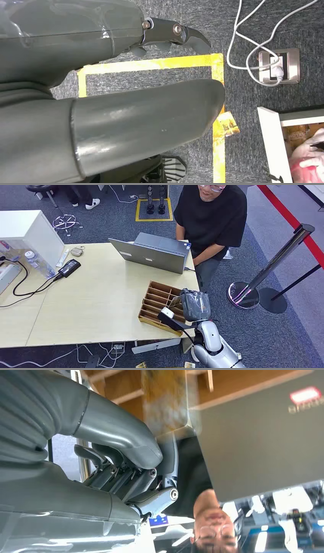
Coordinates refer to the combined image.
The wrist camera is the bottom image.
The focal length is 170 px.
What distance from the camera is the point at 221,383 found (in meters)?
0.18

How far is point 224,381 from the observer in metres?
0.18

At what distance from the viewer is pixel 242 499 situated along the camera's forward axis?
0.728ft
